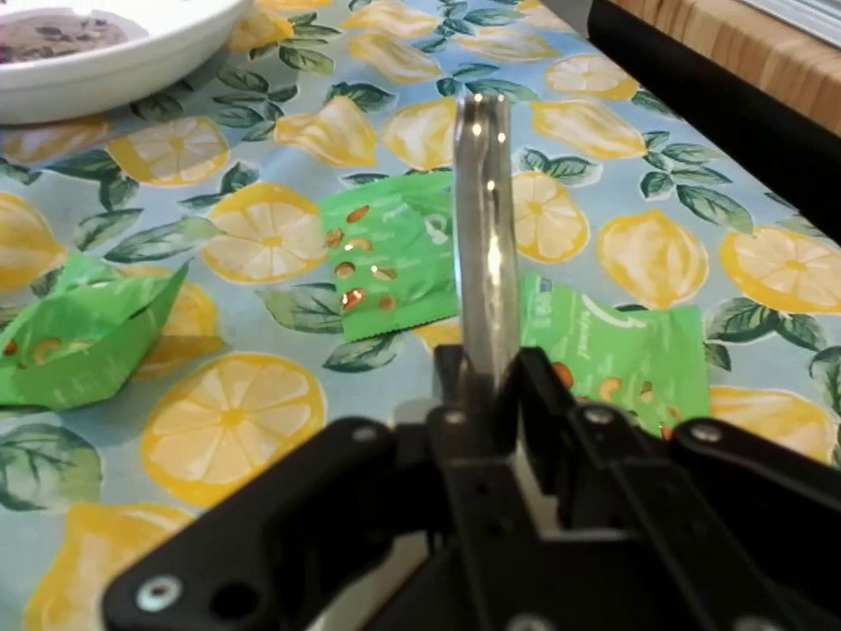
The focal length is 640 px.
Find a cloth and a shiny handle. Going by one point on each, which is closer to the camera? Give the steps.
Cloth: at (252, 332), depth ≈ 31.6 cm
Shiny handle: at (485, 236), depth ≈ 16.3 cm
Depths: 16.3 < 31.6
Answer: shiny handle
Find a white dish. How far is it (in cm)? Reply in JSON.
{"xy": [34, 97], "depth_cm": 36.9}
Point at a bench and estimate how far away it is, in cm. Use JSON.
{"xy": [821, 79], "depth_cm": 40.9}
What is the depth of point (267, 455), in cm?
27.0
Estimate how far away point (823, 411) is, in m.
0.295
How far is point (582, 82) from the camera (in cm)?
50.8
